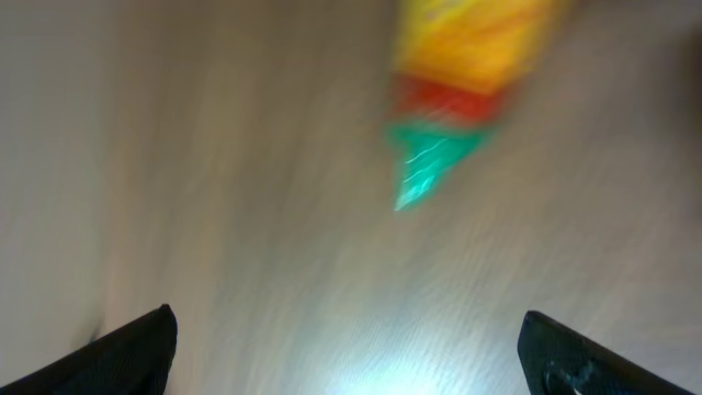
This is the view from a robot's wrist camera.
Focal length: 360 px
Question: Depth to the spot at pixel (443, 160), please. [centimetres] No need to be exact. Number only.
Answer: 16

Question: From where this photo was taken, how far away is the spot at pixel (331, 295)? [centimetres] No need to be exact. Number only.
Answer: 23

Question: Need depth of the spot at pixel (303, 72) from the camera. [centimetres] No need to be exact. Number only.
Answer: 23

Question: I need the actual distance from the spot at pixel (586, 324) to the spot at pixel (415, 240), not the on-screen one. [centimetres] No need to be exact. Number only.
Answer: 9

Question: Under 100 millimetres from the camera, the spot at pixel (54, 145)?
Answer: No

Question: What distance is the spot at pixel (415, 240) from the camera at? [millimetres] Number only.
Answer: 198

